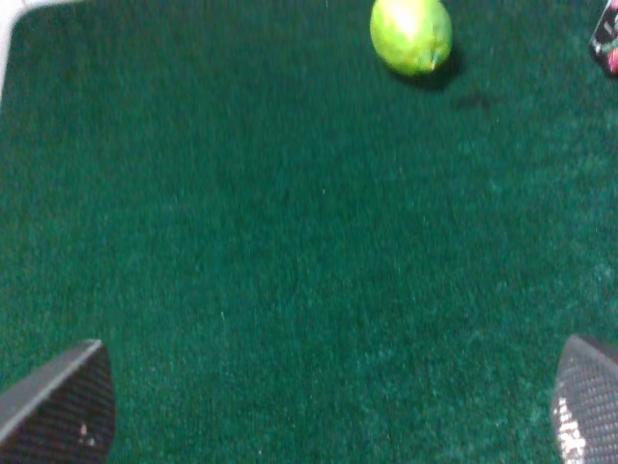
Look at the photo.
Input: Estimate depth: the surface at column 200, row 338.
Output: 41.1 centimetres from the camera.
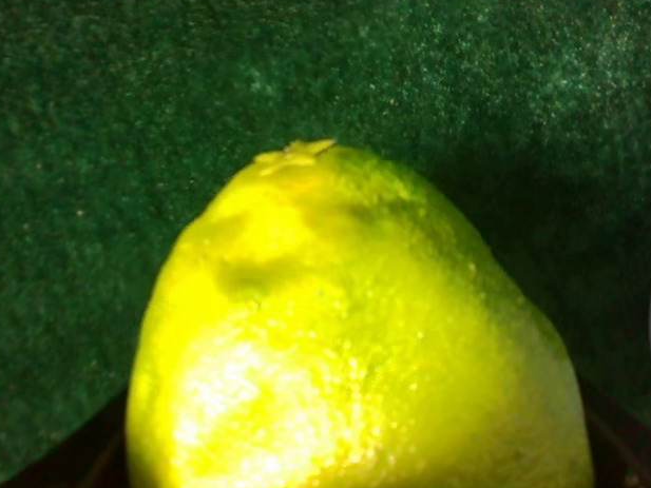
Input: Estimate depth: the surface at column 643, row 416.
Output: 19.3 centimetres from the camera.
